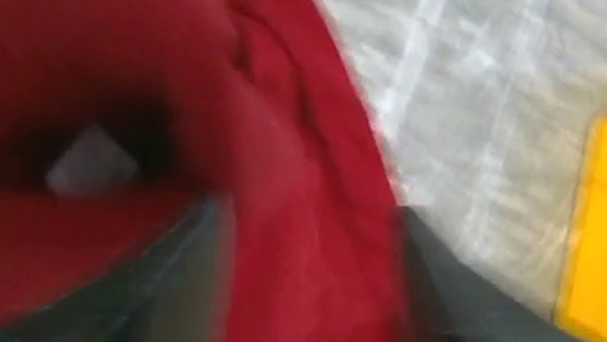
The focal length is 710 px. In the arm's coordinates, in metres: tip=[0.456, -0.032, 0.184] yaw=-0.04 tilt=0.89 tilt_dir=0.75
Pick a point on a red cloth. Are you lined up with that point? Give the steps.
Red cloth: at (109, 33)
Going straight down, the gripper lands at: (64, 94)
Gap right in the picture ~ 0.012 m
Gap up in the picture ~ 0.023 m
Picture right, in the arm's axes = (cos(yaw), sin(yaw)) = (cos(-0.04), sin(-0.04)) = (0.999, -0.040)
Picture up, in the arm's axes = (-sin(yaw), cos(yaw)) = (0.040, 0.999)
Move = gap right * picture right + gap up * picture up = 0.012 * (0.999, -0.040) + 0.023 * (0.040, 0.999) = (0.013, 0.022) m
Target = tip + move = (0.456, -0.032) + (0.013, 0.022) = (0.469, -0.010) m
Length of the move = sqrt(0.013**2 + 0.022**2) = 0.026 m
Lined up (within 0.02 m)? 0.026 >= 0.02, so no
